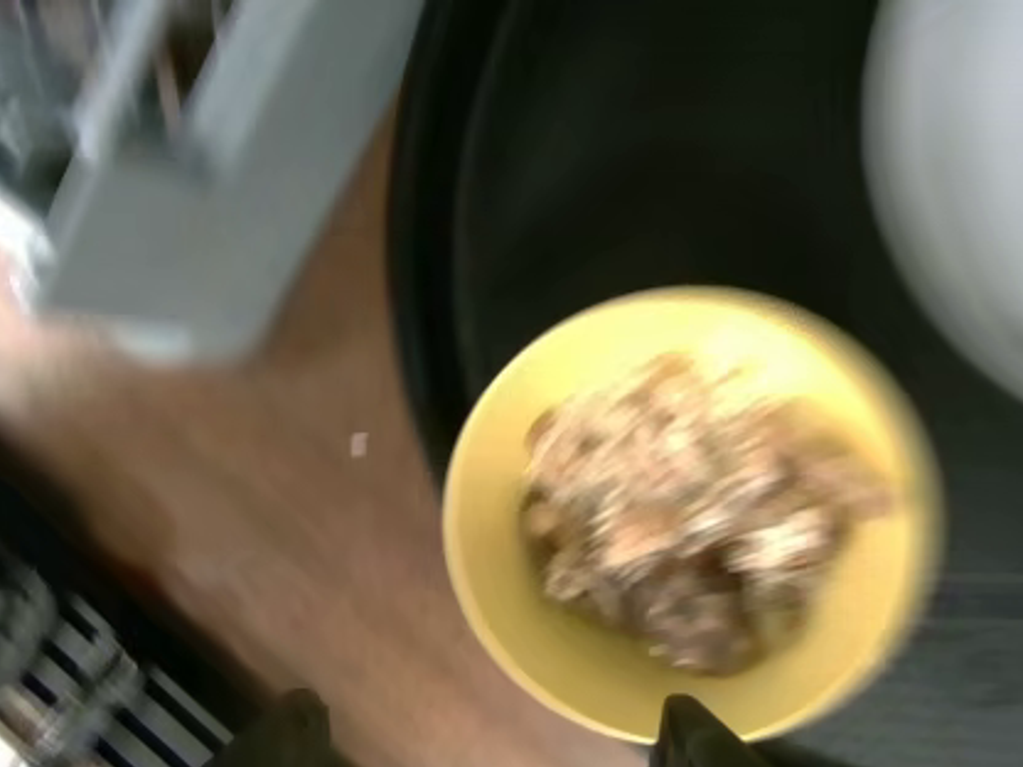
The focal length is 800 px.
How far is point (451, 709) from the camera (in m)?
0.288
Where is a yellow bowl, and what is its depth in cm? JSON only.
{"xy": [576, 664], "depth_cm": 22.4}
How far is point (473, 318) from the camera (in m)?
0.258
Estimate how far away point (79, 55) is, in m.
0.269
